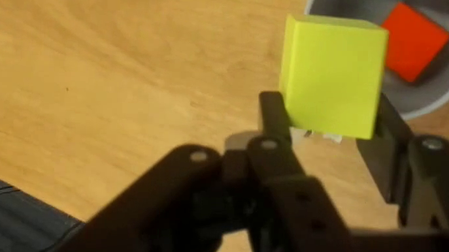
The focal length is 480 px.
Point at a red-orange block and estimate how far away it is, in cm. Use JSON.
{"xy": [419, 38], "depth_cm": 25.8}
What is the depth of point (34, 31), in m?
0.412
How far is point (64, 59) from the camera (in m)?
0.404
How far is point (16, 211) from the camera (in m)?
1.515
